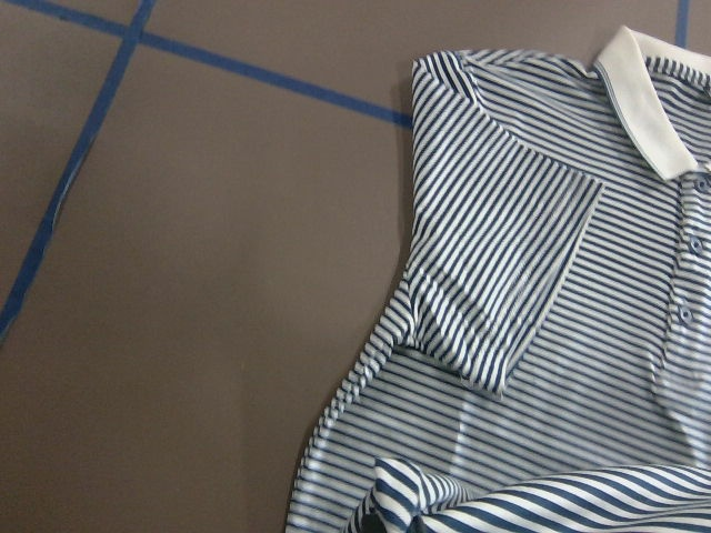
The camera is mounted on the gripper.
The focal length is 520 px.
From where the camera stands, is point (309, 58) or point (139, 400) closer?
Point (139, 400).
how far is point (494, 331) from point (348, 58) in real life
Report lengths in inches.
8.7 inches.
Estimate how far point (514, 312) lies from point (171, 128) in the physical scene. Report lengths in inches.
10.2 inches.
